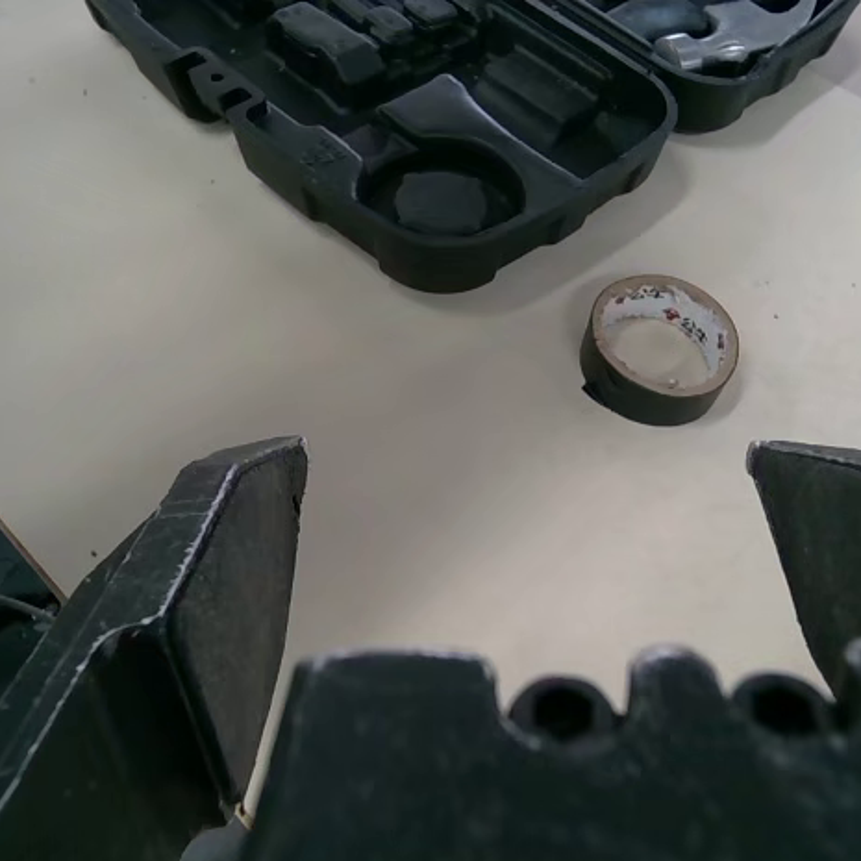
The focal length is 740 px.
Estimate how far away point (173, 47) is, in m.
0.28
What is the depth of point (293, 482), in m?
0.10
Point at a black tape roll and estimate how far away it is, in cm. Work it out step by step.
Pixel: (650, 297)
Opposite edges: (588, 327), (732, 375)
Span in pixels = √((732 − 588)² + (375 − 327)²) = 152 px
Physical span ≈ 4.8 cm
Depth = focal length × physical span ÷ span in pixels = 740 × 4.8 ÷ 152 = 23.4 cm
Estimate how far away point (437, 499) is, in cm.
21.3
